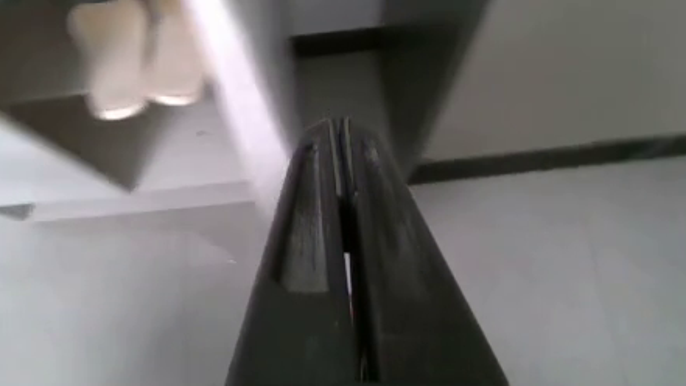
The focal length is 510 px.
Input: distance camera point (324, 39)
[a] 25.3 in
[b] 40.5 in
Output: [b] 40.5 in
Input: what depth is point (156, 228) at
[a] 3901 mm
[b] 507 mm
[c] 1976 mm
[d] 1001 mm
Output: [d] 1001 mm
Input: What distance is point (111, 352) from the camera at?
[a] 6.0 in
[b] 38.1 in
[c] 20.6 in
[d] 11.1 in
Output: [b] 38.1 in
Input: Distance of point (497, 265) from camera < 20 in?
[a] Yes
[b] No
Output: [b] No
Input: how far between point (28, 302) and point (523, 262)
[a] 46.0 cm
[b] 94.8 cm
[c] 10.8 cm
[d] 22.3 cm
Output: [b] 94.8 cm
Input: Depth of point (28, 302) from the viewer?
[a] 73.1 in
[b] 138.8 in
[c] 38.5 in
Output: [c] 38.5 in
